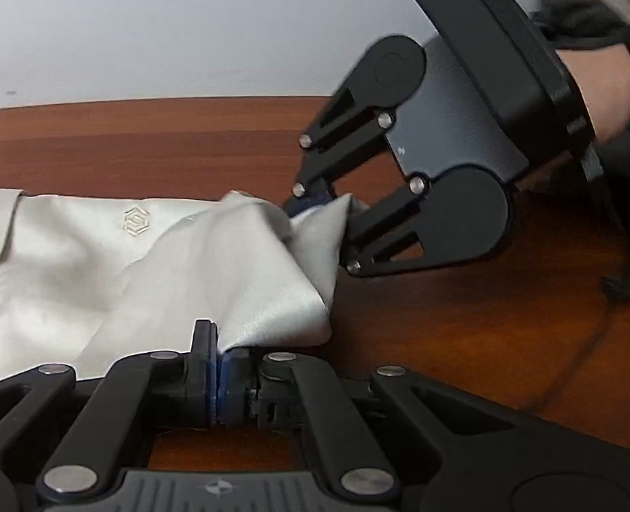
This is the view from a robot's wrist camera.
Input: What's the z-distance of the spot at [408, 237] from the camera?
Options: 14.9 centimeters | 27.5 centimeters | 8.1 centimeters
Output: 27.5 centimeters
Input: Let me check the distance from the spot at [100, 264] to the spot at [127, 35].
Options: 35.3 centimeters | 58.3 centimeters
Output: 35.3 centimeters
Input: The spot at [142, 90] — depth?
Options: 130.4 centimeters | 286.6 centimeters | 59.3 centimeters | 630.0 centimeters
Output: 59.3 centimeters
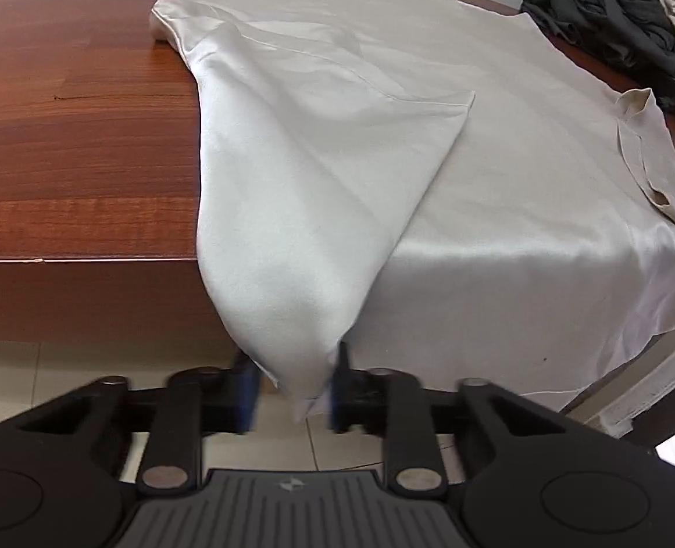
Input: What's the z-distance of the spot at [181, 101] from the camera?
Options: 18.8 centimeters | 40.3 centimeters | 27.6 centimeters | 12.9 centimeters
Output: 18.8 centimeters
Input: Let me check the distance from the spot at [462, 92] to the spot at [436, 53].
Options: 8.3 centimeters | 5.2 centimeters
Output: 8.3 centimeters
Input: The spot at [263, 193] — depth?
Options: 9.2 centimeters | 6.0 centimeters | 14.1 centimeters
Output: 14.1 centimeters
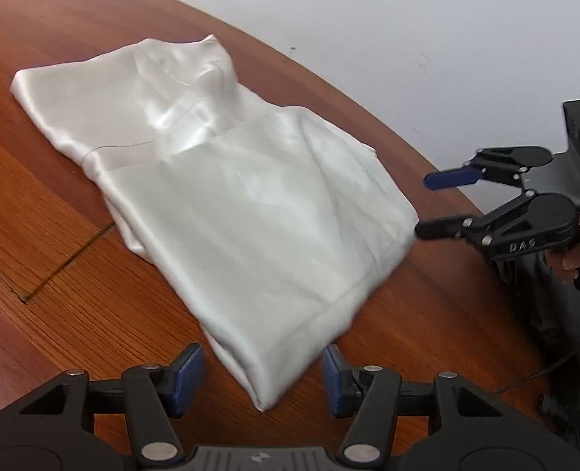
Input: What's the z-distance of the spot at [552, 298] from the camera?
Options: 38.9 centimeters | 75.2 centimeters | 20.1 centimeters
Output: 38.9 centimeters
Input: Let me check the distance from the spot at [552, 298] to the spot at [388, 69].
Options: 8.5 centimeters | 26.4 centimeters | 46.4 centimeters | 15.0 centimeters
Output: 46.4 centimeters
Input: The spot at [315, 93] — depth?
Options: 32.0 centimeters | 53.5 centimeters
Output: 53.5 centimeters
